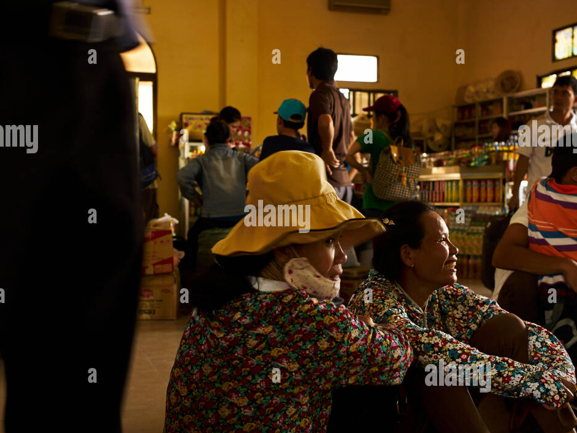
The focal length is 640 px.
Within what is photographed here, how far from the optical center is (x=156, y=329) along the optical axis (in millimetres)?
4163

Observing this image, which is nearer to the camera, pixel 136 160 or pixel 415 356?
pixel 136 160

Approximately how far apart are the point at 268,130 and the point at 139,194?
31.4 ft

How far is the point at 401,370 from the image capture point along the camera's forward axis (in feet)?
4.84

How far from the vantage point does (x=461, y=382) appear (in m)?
1.62

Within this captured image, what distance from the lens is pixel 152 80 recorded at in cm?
958

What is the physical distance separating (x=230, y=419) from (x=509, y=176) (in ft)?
17.9

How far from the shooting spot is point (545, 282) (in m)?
2.41

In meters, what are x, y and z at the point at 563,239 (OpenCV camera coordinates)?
(1.02, 0.09, 2.39)

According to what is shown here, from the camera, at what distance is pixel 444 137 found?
11.0m

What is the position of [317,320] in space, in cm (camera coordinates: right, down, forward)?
(6, 22, 133)

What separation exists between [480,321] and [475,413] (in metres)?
0.44

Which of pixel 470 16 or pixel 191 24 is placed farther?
pixel 470 16

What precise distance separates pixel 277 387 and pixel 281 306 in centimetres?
18

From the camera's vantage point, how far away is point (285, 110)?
3924 millimetres

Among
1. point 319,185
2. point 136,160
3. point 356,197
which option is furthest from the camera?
point 356,197

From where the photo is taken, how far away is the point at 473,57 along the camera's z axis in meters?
11.3

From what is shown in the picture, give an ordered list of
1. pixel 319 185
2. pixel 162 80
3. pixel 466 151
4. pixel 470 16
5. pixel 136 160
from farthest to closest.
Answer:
pixel 470 16 > pixel 162 80 > pixel 466 151 > pixel 319 185 > pixel 136 160

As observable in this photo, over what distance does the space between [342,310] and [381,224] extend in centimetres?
36

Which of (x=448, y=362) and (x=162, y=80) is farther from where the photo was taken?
(x=162, y=80)

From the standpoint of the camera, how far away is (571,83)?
13.3 ft

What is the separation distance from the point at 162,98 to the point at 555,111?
659 cm

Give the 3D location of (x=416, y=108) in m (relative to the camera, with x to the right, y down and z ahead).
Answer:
(2.21, -1.86, 11.23)
